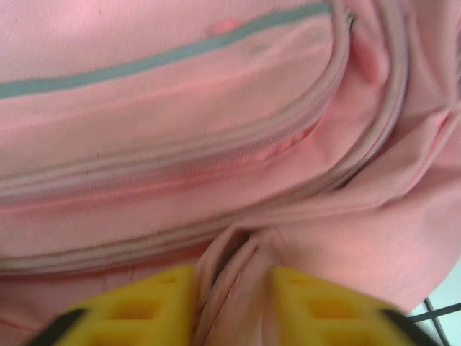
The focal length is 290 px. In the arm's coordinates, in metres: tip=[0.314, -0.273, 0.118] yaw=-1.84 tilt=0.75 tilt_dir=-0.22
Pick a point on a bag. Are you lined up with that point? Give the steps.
Bag: pixel (238, 138)
Where the gripper would land, going straight down: (233, 278)
Offset right in the picture ≈ 0.002 m
Offset up in the picture ≈ 0.050 m
Picture right, in the arm's axes = (cos(yaw), sin(yaw)) = (cos(-1.84), sin(-1.84)) = (-0.266, -0.964)
Picture up, in the arm's axes = (-sin(yaw), cos(yaw)) = (0.964, -0.266)
Move = offset right · picture right + offset up · picture up = 0.002 · (-0.266, -0.964) + 0.050 · (0.964, -0.266) = (0.048, -0.015) m
Goal = tip + move = (0.314, -0.273) + (0.048, -0.015) = (0.362, -0.288) m
Distance to move = √(0.048² + (-0.015)²) = 0.050 m
Lined up (within 0.02 m)? 0.050 ≥ 0.02, so no
